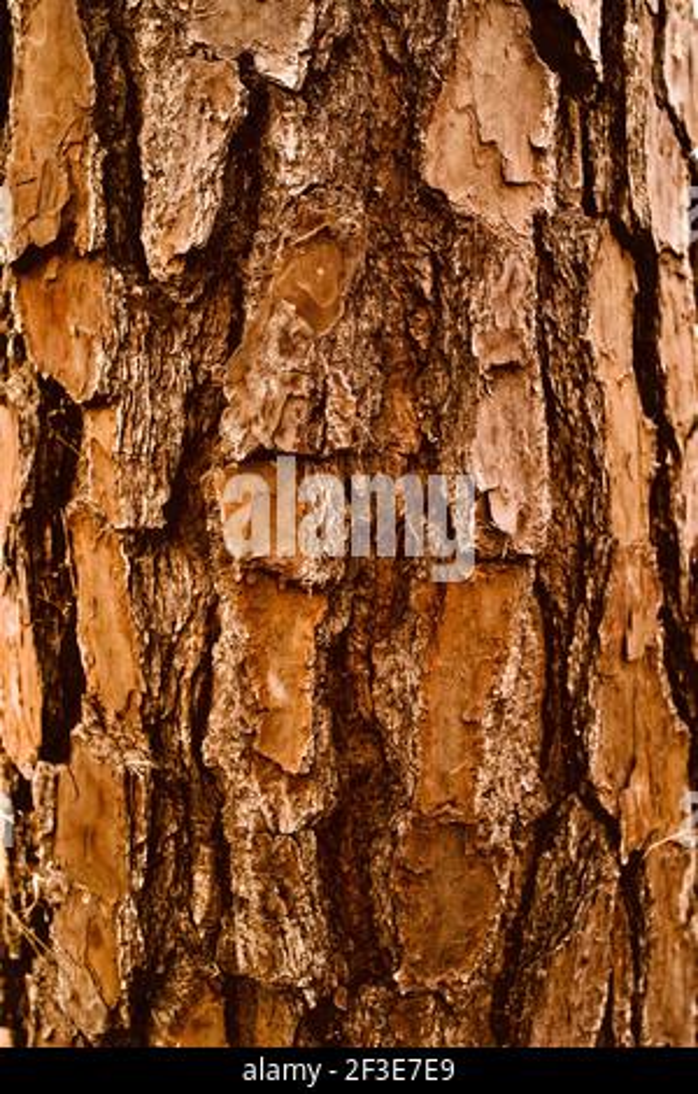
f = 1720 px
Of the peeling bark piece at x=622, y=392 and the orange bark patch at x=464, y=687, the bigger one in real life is the peeling bark piece.
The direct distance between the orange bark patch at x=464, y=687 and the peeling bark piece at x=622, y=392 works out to 11.7 centimetres.
